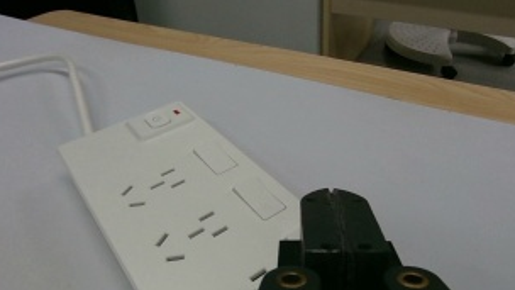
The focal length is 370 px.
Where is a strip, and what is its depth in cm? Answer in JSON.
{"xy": [178, 223], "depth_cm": 17.7}
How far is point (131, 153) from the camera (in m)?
0.218
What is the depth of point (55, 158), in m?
0.257
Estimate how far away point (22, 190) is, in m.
0.233
